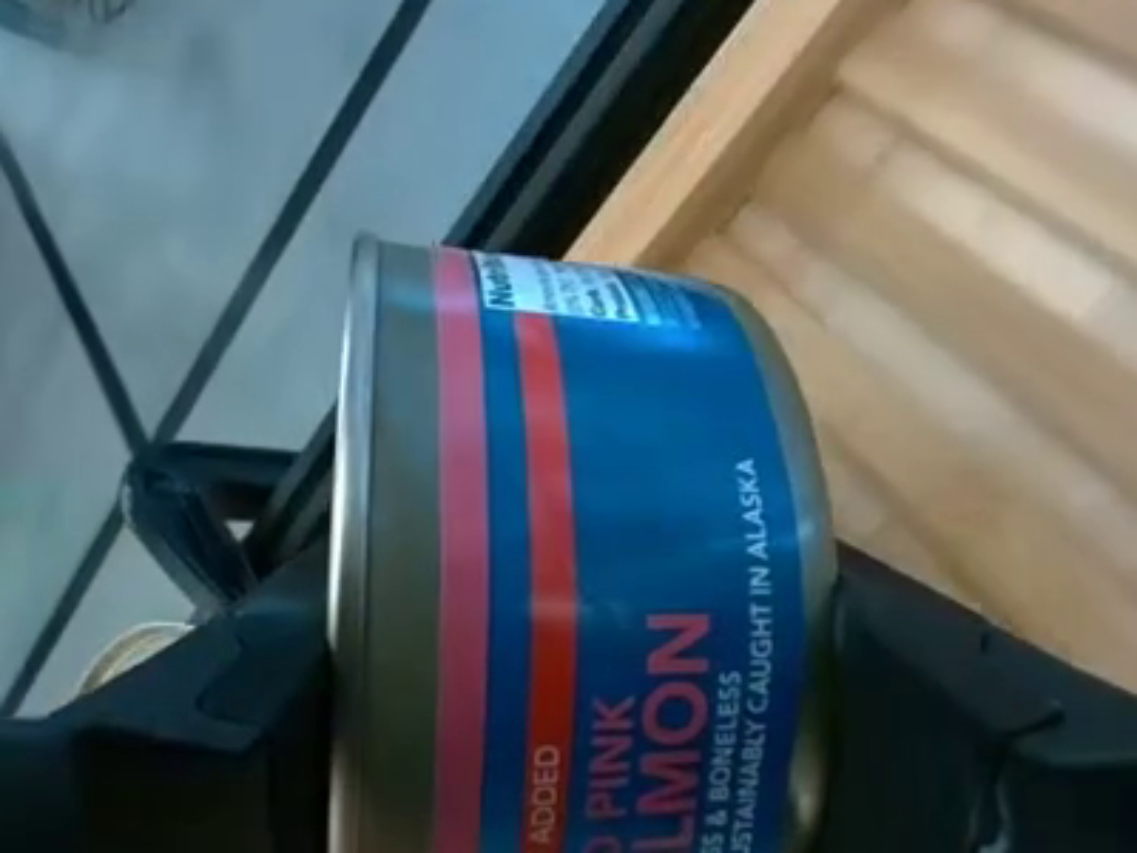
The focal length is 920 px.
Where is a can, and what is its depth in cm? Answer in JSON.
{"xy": [584, 558], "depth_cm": 7.7}
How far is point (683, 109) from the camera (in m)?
0.187
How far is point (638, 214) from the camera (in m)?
0.191
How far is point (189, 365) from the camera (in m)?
1.819
